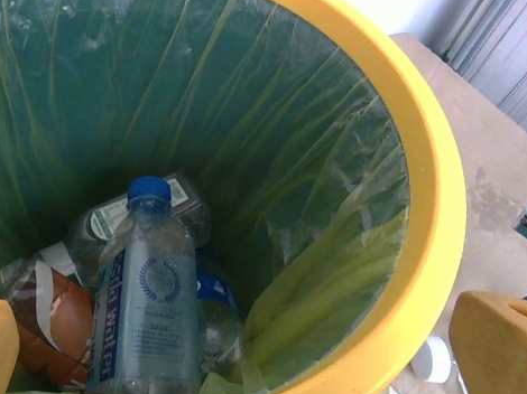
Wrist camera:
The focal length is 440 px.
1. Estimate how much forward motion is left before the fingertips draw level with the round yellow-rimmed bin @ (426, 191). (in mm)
Looks like 84 mm.
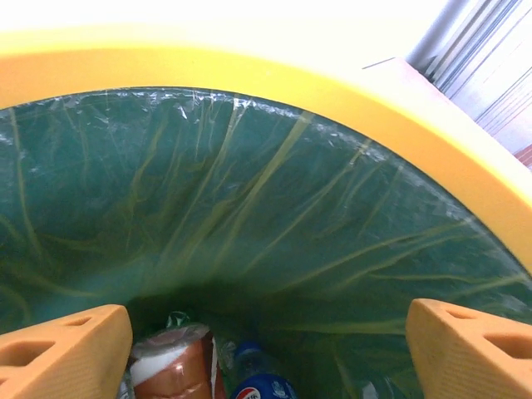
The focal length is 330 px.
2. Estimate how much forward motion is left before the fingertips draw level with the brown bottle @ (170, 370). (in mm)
Looks like 66 mm.
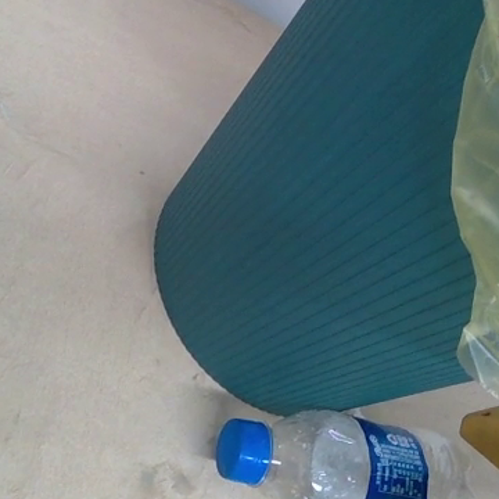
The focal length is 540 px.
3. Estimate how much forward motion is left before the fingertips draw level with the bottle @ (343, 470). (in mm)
Looks like 117 mm.
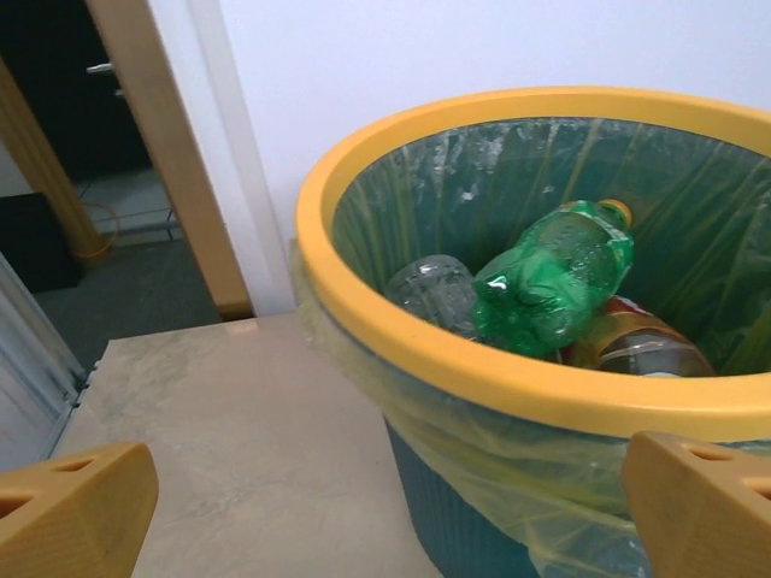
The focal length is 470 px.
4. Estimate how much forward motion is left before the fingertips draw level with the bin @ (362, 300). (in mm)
Looks like 78 mm.
